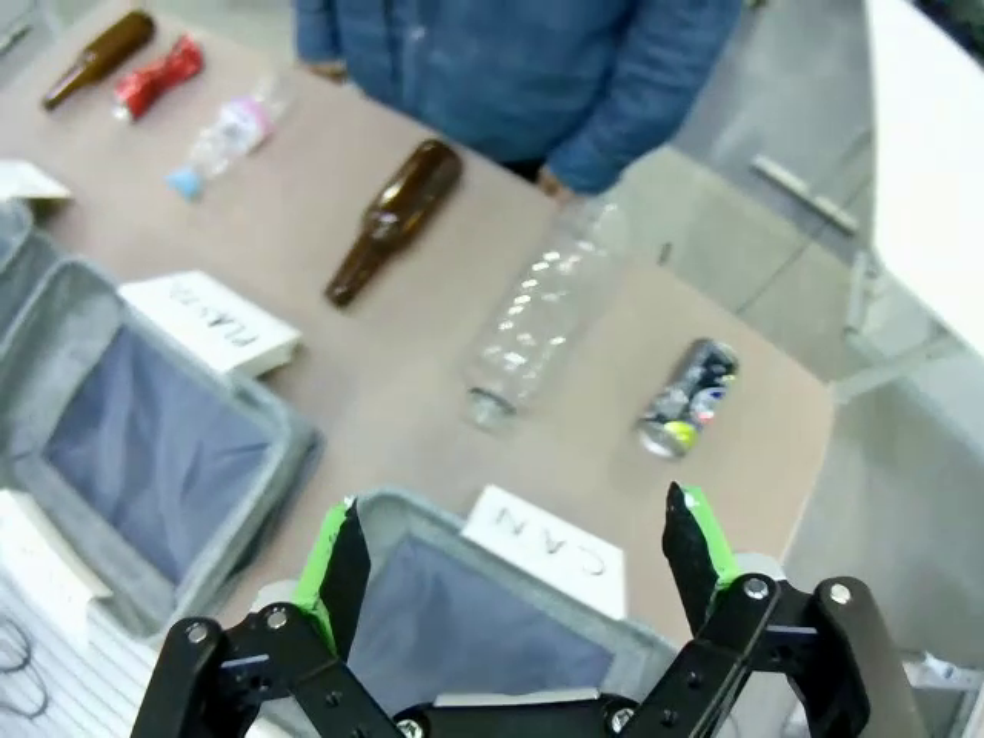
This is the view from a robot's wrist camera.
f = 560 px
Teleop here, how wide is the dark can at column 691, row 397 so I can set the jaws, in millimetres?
53 mm wide.
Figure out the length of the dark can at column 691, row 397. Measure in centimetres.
Approximately 12.6 cm.
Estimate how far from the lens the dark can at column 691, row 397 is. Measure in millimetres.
Somewhere near 481 mm.
